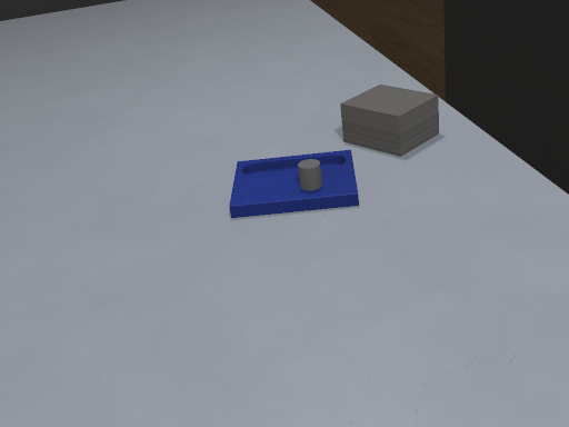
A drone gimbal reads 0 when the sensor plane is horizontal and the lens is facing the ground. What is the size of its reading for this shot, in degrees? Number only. 62
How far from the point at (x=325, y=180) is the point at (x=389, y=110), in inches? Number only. 3
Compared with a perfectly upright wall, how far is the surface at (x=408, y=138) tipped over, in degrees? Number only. 0
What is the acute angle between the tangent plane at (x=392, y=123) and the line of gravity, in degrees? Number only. 0
